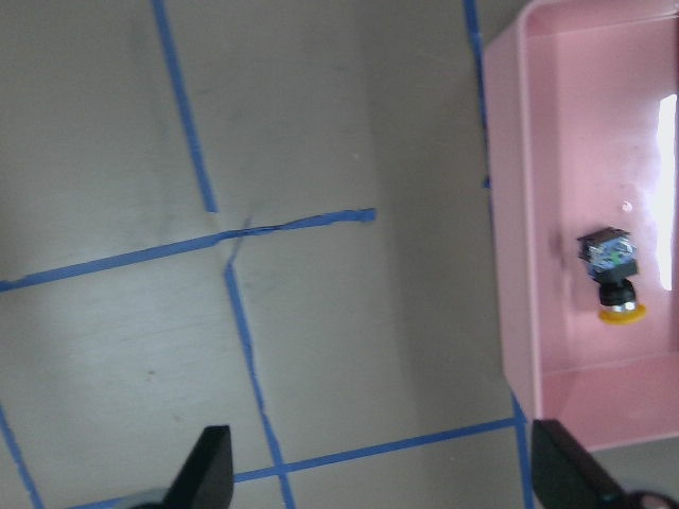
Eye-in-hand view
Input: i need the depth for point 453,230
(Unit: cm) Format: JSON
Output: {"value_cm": 43}
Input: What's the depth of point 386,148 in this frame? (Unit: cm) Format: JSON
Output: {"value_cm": 41}
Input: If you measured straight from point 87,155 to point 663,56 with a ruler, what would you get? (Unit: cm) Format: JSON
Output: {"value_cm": 48}
